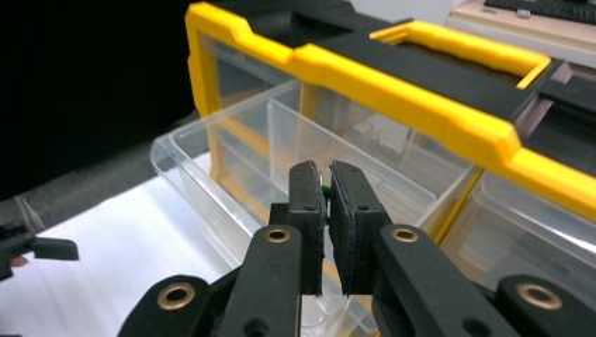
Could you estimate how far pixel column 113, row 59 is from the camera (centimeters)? The depth is 121.8 centimeters.
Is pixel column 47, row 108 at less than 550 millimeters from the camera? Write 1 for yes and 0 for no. 0
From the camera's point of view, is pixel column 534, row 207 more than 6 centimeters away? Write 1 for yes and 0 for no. 1
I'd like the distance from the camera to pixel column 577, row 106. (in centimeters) Roughly 16.5 centimeters.
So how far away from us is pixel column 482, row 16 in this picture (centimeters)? About 110.5 centimeters from the camera.
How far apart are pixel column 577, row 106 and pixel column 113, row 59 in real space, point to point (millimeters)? Best guess: 1438 millimeters.
